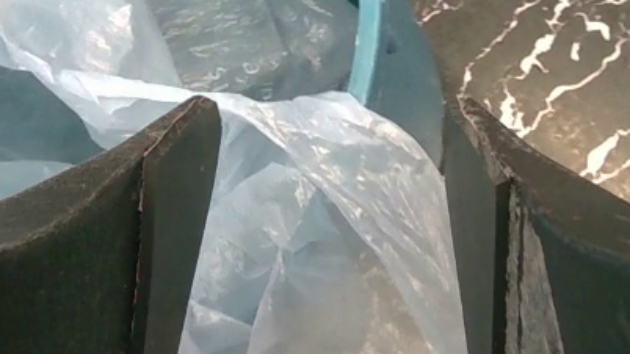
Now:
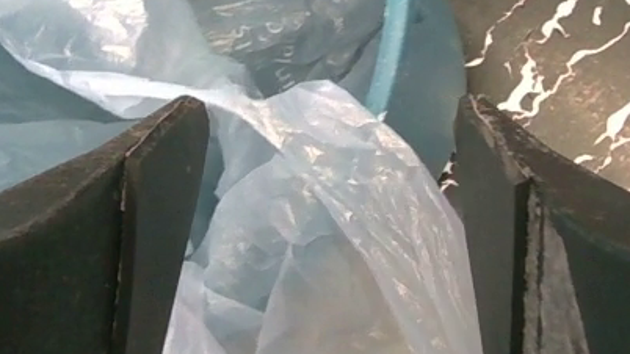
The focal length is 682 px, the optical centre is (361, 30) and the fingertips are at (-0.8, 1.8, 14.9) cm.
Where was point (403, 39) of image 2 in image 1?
[374, 69]
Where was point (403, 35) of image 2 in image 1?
[374, 64]
